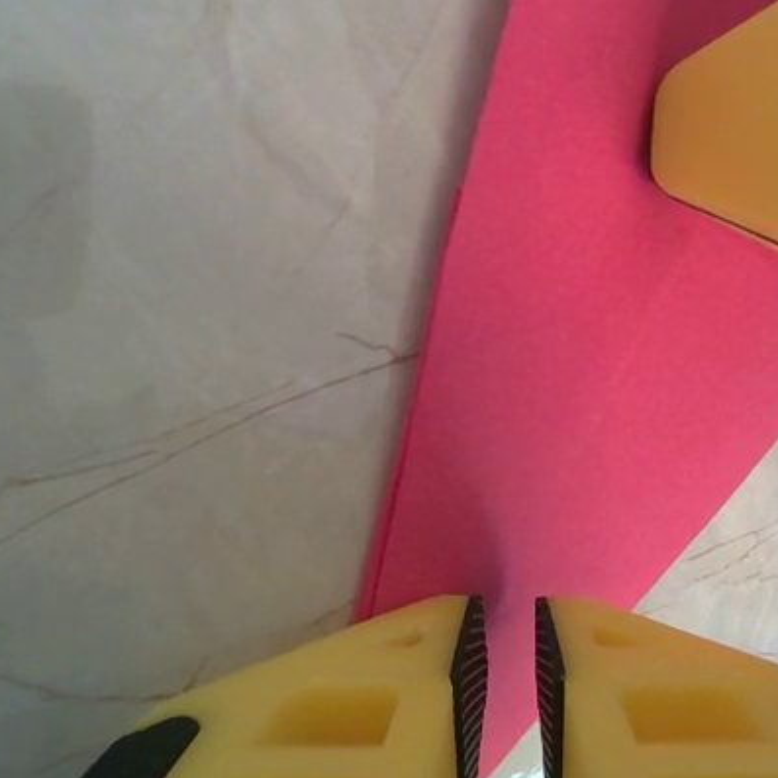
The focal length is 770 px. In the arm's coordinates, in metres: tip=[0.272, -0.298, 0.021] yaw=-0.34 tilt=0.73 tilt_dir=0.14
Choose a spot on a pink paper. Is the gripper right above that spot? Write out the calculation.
Pink paper: at (622, 351)
Going straight down, the gripper lands at: (483, 620)
Gap right in the picture ≈ 0.022 m
Gap up in the picture ≈ 0.031 m
Picture right, in the arm's axes = (cos(yaw), sin(yaw)) = (cos(-0.34), sin(-0.34)) = (0.943, -0.333)
Picture up, in the arm's axes = (-sin(yaw), cos(yaw)) = (0.333, 0.943)
Move = gap right × picture right + gap up × picture up = 0.022 × (0.943, -0.333) + 0.031 × (0.333, 0.943) = (0.031, 0.022) m
New position = tip + move = (0.272, -0.298) + (0.031, 0.022) = (0.303, -0.276) m
Length of the move = √(0.031² + 0.022²) = 0.038 m
Lined up (within 0.02 m)? 0.038 ≥ 0.02, so no
